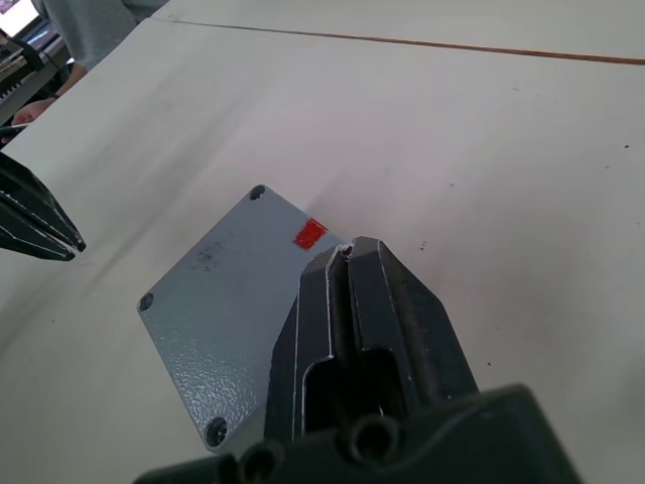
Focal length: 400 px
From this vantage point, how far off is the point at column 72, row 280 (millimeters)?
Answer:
236
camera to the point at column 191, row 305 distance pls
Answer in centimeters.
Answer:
13.4
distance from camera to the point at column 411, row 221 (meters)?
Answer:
0.175
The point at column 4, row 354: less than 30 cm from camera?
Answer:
Yep
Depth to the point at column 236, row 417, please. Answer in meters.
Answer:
0.105
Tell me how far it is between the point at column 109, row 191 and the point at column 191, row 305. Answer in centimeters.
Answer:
20.6
